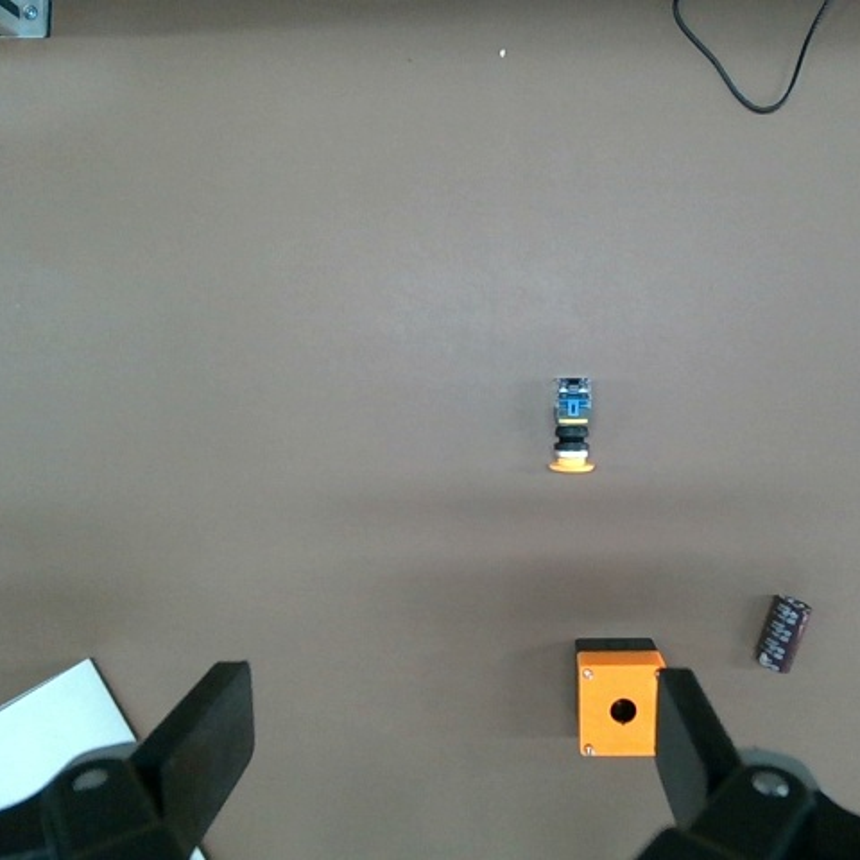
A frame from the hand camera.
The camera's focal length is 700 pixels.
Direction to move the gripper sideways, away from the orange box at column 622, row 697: left.
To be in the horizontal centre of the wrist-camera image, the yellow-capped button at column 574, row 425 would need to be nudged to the left.
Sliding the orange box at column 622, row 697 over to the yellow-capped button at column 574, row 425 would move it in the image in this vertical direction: up.
